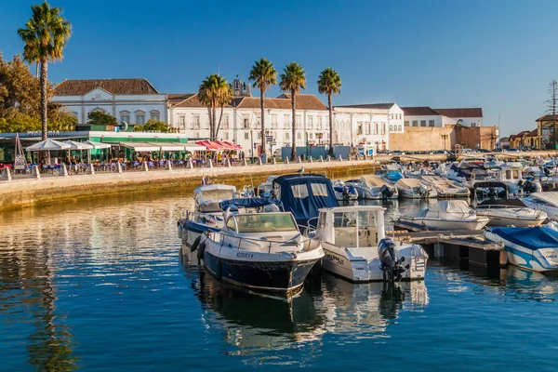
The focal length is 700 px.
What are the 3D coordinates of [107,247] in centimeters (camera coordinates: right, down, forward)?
(-748, 270, 3039)

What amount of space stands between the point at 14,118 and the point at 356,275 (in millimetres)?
64518

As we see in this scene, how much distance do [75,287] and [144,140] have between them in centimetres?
5342

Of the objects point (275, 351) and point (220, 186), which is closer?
point (275, 351)

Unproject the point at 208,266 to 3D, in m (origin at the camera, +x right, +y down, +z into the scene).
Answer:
(-2.36, 2.70, 23.44)

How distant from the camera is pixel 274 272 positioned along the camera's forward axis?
65.6ft

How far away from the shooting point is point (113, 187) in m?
58.4

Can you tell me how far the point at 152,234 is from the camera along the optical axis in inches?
1364

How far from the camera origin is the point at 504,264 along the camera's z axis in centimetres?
2492

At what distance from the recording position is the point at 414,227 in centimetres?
3209

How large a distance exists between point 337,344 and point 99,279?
10352 mm

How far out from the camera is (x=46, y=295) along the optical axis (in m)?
21.2

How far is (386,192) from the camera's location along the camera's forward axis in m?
53.8

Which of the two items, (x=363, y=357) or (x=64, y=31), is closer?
(x=363, y=357)

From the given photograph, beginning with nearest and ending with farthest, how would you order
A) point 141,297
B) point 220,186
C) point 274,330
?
point 274,330 → point 141,297 → point 220,186

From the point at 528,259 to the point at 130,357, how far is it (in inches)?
581

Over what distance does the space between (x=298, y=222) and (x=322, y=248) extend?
5637 mm

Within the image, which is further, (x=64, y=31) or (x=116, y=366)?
(x=64, y=31)

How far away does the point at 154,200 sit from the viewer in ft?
182

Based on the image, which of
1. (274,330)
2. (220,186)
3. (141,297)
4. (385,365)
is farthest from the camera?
(220,186)

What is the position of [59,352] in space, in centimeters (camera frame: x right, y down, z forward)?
(-492, 374, 1561)

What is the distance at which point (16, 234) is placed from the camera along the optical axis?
3447 centimetres

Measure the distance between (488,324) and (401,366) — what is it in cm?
423
